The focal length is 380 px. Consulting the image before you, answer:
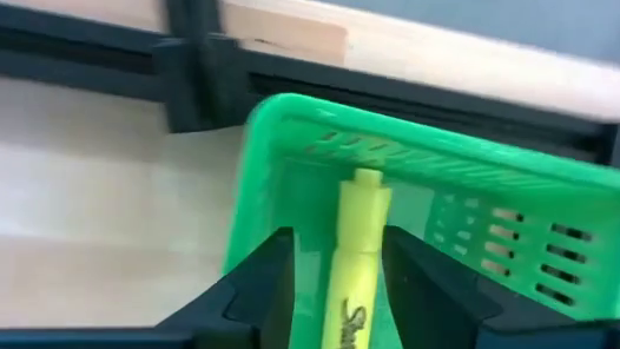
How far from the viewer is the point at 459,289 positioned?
7.0 centimetres

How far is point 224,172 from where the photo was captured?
14.3cm

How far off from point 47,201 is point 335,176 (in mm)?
102

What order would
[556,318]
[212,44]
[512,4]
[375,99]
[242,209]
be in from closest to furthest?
[556,318]
[242,209]
[212,44]
[375,99]
[512,4]

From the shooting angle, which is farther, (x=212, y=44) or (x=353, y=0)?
(x=353, y=0)

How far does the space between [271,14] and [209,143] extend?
5.1 cm

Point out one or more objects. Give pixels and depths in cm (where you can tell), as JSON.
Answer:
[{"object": "yellow marker", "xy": [361, 280]}, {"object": "green tray", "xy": [287, 173], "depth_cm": 13.8}]

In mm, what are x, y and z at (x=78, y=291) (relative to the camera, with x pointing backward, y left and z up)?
(-138, 85, -43)

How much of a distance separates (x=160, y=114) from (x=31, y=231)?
2.42 inches

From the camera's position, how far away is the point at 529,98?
159mm

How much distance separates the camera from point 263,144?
0.294ft

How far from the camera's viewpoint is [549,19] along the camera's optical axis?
16.0 cm

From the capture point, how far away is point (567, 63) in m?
0.161

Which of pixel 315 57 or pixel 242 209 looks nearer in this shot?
pixel 242 209

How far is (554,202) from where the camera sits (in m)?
0.124

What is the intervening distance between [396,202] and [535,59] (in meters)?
0.084

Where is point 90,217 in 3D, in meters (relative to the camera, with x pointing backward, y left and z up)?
(-0.137, 0.079, -0.016)

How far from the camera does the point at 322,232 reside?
141 millimetres
